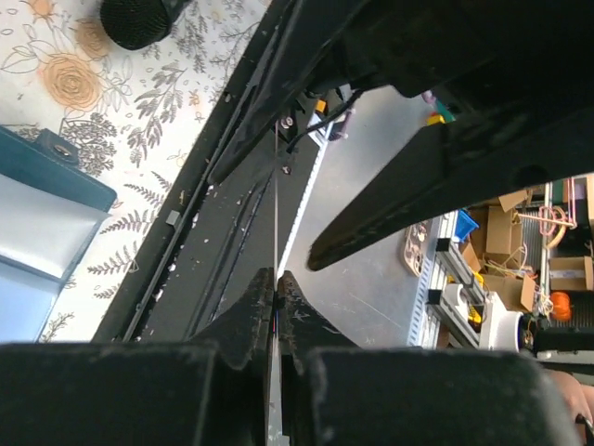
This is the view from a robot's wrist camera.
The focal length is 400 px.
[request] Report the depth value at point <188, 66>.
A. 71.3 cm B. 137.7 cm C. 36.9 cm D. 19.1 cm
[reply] C.
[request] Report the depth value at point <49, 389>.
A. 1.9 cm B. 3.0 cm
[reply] B.
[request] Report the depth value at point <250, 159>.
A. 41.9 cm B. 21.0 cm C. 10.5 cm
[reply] A.
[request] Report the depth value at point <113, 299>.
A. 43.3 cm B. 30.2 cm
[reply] B.
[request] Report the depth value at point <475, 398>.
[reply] 3.1 cm
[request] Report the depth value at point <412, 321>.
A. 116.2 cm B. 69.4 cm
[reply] B.
